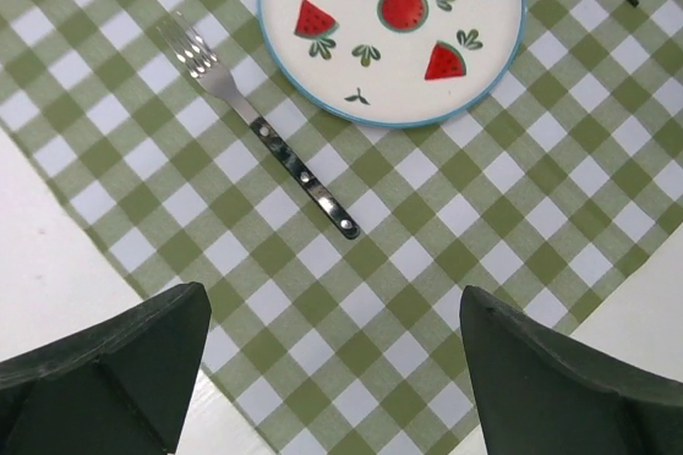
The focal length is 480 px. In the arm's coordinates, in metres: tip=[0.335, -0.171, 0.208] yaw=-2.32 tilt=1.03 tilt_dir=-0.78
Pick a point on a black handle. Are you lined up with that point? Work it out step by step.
Black handle: pixel (283, 152)
Where the gripper would land if lowered vertically: (331, 300)
Offset right in the image ≈ -0.036 m
Offset up in the image ≈ 0.109 m
Image right, in the arm's axes = (cos(yaw), sin(yaw)) = (cos(-2.32), sin(-2.32)) = (-0.681, -0.732)
Image up, in the arm's axes = (-sin(yaw), cos(yaw)) = (0.732, -0.681)
Move = offset right × image right + offset up × image up = -0.036 × (-0.681, -0.732) + 0.109 × (0.732, -0.681) = (0.104, -0.048) m
New position = tip + move = (0.335, -0.171) + (0.104, -0.048) = (0.439, -0.219) m
Distance to move = √(0.104² + (-0.048)²) = 0.115 m
Lined up (within 0.02 m)? 0.115 ≥ 0.02, so no
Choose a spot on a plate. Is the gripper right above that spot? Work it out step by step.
Plate: pixel (394, 33)
Where the gripper would land if lowered vertically: (331, 300)
Offset right in the image ≈ 0.048 m
Offset up in the image ≈ 0.208 m
Image right, in the arm's axes = (cos(yaw), sin(yaw)) = (cos(-2.32), sin(-2.32)) = (-0.681, -0.732)
Image up, in the arm's axes = (-sin(yaw), cos(yaw)) = (0.732, -0.681)
Move = offset right × image right + offset up × image up = 0.048 × (-0.681, -0.732) + 0.208 × (0.732, -0.681) = (0.120, -0.177) m
New position = tip + move = (0.335, -0.171) + (0.120, -0.177) = (0.455, -0.348) m
Distance to move = √(0.120² + (-0.177)²) = 0.214 m
Lined up (within 0.02 m)? 0.214 ≥ 0.02, so no
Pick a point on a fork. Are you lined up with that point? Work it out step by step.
Fork: pixel (190, 48)
Where the gripper would land if lowered vertically: (331, 300)
Offset right in the image ≈ -0.112 m
Offset up in the image ≈ 0.196 m
Image right, in the arm's axes = (cos(yaw), sin(yaw)) = (cos(-2.32), sin(-2.32)) = (-0.681, -0.732)
Image up, in the arm's axes = (-sin(yaw), cos(yaw)) = (0.732, -0.681)
Move = offset right × image right + offset up × image up = -0.112 × (-0.681, -0.732) + 0.196 × (0.732, -0.681) = (0.220, -0.051) m
New position = tip + move = (0.335, -0.171) + (0.220, -0.051) = (0.555, -0.222) m
Distance to move = √(0.220² + (-0.051)²) = 0.226 m
Lined up (within 0.02 m)? 0.226 ≥ 0.02, so no
